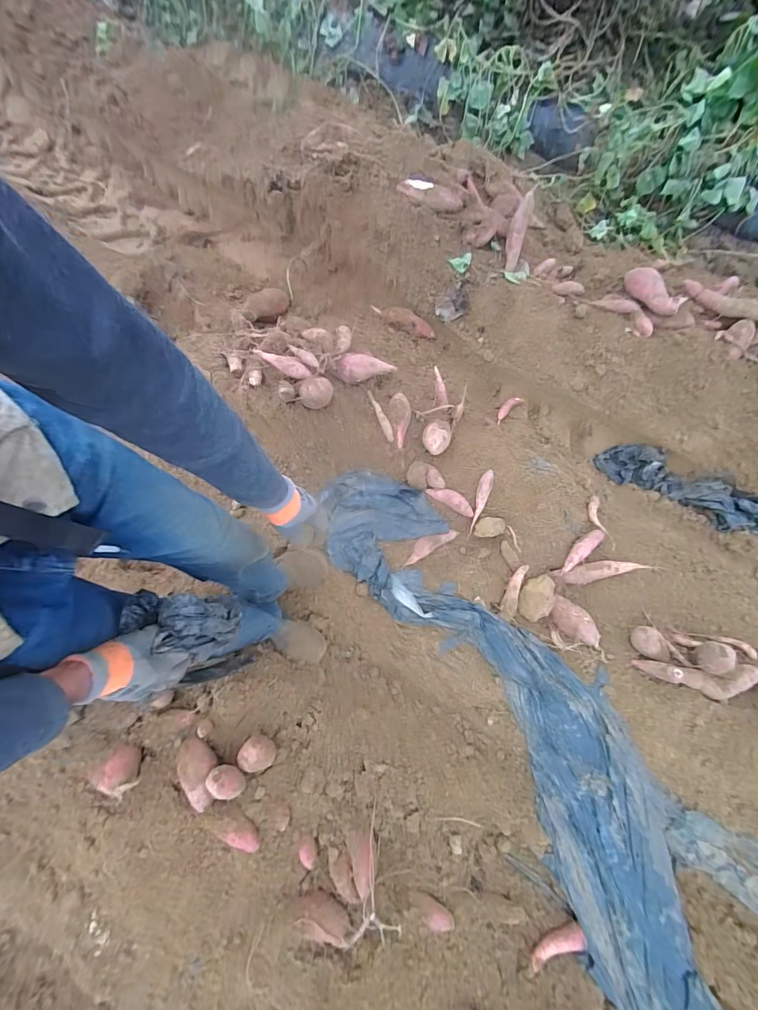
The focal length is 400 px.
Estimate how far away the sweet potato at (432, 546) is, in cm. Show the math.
Opposite edges: (403, 565), (456, 531)
Actual span ≈ 18.2 cm
Apparent span = sqrt((456 - 403)^2 + (565 - 531)^2) = 63 px
Distance = focal length * actual span / apparent span = 400 * 18.2 / 63 = 115.6 cm
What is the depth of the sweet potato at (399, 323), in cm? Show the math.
Opposite edges: (371, 305), (435, 337)
Actual span ≈ 25.7 cm
Apparent span = sqrt((435 - 371)^2 + (337 - 305)^2) = 72 px
Distance = focal length * actual span / apparent span = 400 * 25.7 / 72 = 142.8 cm
